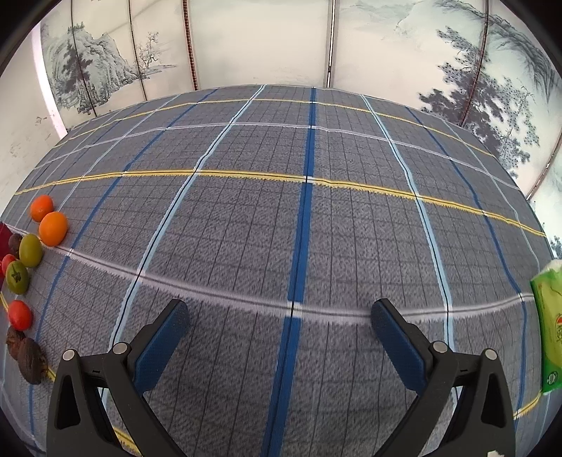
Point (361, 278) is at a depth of 12.4 cm.
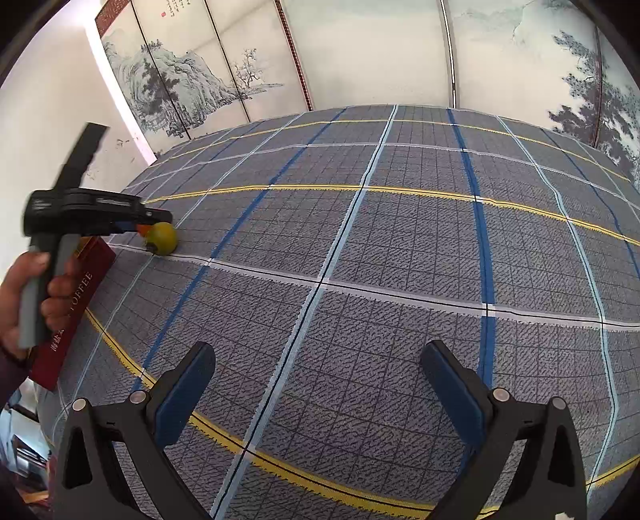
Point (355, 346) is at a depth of 12.6 cm.
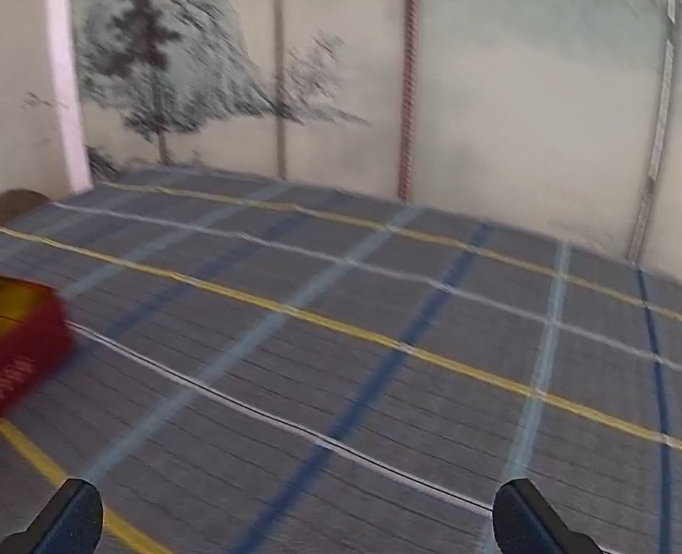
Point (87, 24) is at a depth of 142.2 cm.
